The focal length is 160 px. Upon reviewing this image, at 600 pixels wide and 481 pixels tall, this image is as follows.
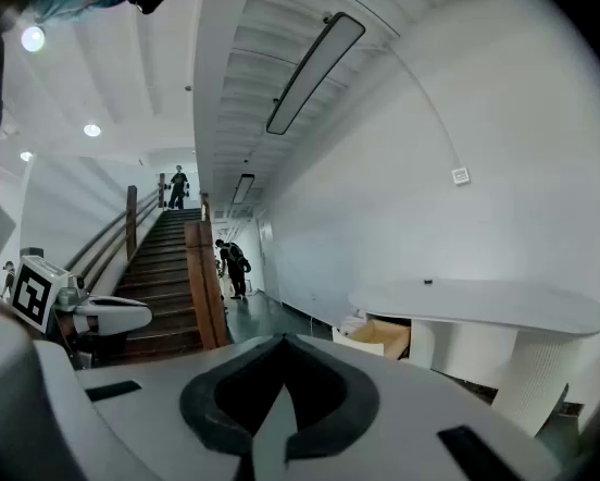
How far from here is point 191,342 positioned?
1.460 m

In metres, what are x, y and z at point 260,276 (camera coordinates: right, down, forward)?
(-1.077, 0.994, 4.305)

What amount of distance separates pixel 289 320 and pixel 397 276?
1841 mm

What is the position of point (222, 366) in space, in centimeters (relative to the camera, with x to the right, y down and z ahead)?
(-3.5, 5.8, 5.9)

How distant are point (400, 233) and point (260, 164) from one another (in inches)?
93.57

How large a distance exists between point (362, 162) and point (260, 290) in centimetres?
410.1

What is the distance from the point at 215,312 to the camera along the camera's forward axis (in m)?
0.848

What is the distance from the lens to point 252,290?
4720 mm

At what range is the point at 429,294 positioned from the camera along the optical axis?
69.1 cm

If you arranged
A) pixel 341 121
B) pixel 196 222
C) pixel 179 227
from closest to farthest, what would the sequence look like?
pixel 196 222 < pixel 341 121 < pixel 179 227

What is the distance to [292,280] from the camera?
267.7 cm

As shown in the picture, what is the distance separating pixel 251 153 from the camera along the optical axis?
89.85 inches

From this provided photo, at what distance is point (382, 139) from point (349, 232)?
0.851m

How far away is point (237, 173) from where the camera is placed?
2720 millimetres

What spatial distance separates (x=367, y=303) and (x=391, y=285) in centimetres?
35.5

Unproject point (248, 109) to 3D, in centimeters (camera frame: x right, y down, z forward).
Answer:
(-52.3, -143.3, 147.7)

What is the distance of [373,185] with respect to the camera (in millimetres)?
1290

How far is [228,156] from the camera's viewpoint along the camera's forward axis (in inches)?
86.38

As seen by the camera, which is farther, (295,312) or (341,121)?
(295,312)

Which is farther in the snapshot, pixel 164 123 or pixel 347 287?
pixel 164 123

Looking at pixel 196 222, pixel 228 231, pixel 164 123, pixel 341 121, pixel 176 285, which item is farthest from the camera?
pixel 228 231

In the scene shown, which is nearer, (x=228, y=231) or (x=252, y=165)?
(x=252, y=165)

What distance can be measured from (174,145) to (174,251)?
2.462m
